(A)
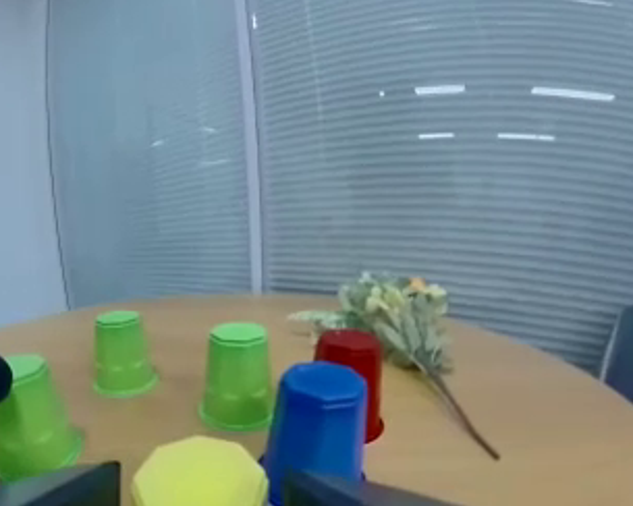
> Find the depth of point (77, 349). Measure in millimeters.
approx. 341 mm
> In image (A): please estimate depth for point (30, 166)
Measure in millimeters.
approx. 1052 mm
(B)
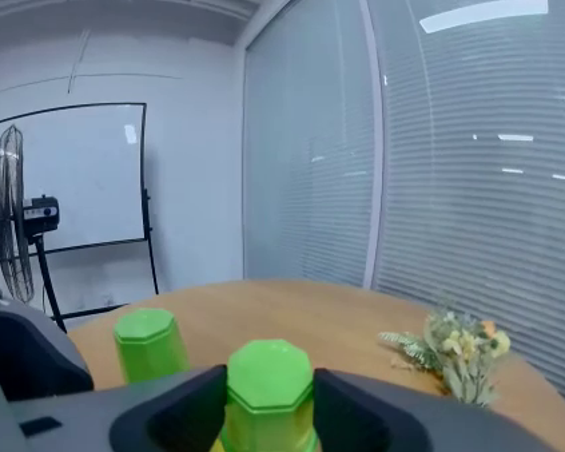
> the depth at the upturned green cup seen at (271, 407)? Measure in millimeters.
approx. 69 mm
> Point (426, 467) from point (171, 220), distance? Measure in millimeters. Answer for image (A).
approx. 933 mm
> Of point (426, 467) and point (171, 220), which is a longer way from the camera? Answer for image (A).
point (171, 220)
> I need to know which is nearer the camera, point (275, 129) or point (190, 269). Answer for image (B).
point (275, 129)
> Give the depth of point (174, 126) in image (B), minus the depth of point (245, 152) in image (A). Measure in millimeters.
577 mm
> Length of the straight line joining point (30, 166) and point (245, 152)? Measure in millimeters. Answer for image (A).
approx. 1139 mm
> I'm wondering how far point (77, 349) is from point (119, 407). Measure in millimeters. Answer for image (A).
approx. 199 mm
